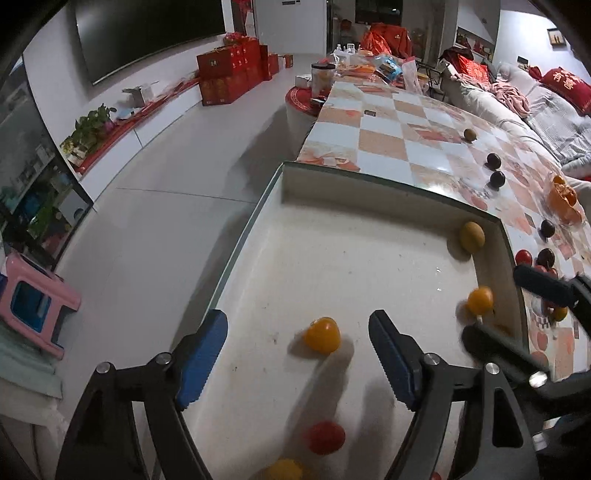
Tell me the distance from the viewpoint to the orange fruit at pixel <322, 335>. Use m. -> approx. 0.118 m
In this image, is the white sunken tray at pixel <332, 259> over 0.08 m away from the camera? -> yep
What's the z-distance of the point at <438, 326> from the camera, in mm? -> approx. 131 mm
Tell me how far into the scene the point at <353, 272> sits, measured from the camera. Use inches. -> approx. 6.2 in
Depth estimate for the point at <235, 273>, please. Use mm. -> approx. 133 mm
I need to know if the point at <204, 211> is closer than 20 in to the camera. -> nope
